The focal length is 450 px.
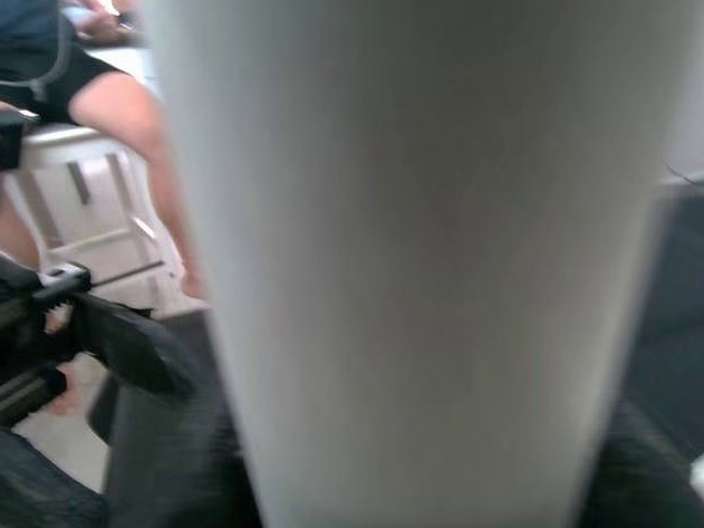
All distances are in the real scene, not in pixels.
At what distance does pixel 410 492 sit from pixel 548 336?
3.0cm

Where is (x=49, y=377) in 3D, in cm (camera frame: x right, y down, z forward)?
(-12.1, 4.5, 18.0)

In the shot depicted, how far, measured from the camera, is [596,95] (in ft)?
0.134

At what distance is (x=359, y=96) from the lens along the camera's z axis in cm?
4.3

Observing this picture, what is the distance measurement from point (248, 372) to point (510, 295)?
0.036 meters

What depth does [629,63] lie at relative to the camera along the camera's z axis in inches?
1.57

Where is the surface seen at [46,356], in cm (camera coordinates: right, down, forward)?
(-12.3, 3.7, 18.1)

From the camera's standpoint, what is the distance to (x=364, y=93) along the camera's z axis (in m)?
0.043

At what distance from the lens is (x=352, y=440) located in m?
0.060

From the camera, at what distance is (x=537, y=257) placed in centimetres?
4.7

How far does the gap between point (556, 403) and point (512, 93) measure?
0.038 metres

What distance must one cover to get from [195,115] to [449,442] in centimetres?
5.1

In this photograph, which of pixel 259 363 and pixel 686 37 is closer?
pixel 686 37

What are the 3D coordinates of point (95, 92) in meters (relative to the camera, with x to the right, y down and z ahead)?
(-0.519, -0.348, 0.901)

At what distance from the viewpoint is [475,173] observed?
44 mm

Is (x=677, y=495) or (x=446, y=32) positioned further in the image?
(x=677, y=495)

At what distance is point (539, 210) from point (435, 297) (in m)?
0.014

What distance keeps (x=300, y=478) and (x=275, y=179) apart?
4.4 cm

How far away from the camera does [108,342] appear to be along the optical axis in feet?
0.559

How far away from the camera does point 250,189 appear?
0.166 feet
